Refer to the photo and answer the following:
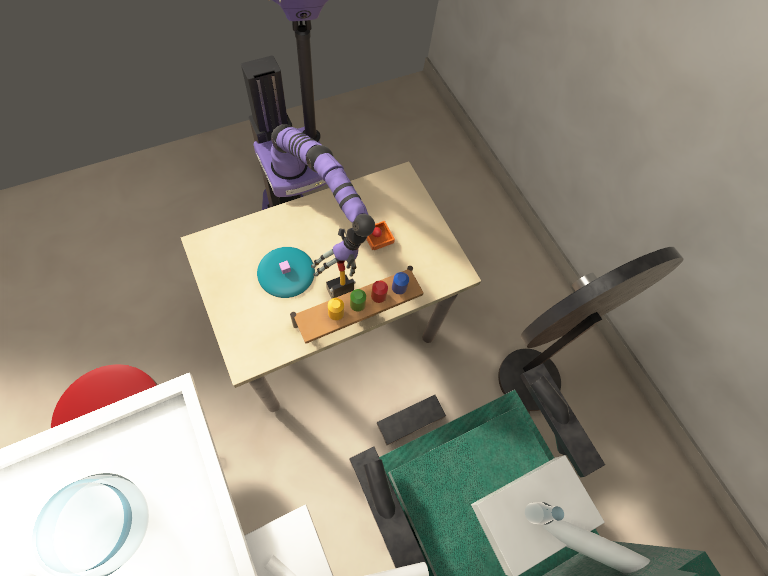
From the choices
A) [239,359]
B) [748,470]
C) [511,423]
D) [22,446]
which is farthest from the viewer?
[748,470]

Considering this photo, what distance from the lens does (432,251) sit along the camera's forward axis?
212.2 centimetres

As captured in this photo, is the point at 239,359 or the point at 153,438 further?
the point at 239,359

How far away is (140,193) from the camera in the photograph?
311.2 cm

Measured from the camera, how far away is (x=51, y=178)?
310.6cm

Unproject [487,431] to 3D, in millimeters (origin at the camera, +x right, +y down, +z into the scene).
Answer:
(422, 585, 1960)

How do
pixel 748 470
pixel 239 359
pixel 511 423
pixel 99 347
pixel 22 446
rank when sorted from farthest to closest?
pixel 99 347 → pixel 748 470 → pixel 511 423 → pixel 239 359 → pixel 22 446

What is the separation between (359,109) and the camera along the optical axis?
140.43 inches

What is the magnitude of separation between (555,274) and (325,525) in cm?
201.9

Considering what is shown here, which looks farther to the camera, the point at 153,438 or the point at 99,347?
the point at 99,347

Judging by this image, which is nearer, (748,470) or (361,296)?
(361,296)

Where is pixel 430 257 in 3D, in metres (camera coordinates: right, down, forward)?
(0.204, -0.134, 2.108)

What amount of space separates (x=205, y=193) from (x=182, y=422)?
1.988 m

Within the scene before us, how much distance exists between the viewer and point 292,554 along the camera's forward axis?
4.879ft

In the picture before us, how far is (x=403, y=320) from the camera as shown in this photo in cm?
288.8

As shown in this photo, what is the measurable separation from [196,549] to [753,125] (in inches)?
92.60

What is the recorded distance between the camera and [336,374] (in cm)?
271.7

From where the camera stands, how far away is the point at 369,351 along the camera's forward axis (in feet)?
9.152

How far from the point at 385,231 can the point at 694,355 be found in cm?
166.1

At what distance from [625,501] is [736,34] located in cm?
220.3

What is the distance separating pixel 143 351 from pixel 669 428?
2987 mm

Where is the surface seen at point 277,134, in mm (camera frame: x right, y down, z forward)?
(-437, -630, 1973)

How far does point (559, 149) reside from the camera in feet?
8.957
